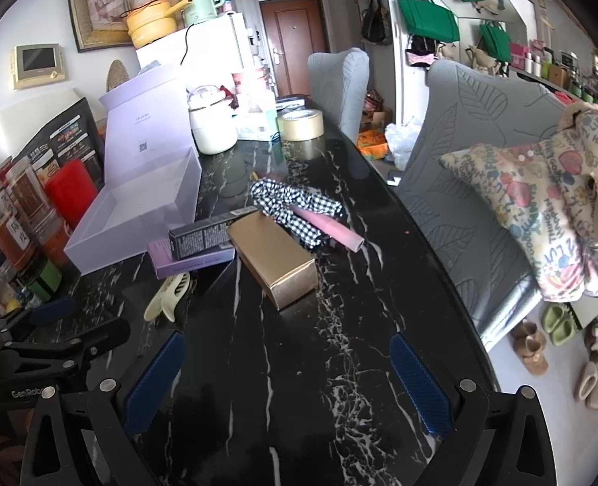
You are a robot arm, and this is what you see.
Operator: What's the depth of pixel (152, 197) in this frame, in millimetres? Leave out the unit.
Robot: 419
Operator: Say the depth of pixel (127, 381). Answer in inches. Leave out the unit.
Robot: 2.3
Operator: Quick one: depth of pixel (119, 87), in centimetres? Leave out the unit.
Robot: 38.9
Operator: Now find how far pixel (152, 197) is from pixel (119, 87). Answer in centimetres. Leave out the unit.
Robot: 32.2
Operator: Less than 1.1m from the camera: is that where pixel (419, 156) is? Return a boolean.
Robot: true
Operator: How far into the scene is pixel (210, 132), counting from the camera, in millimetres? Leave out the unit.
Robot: 483
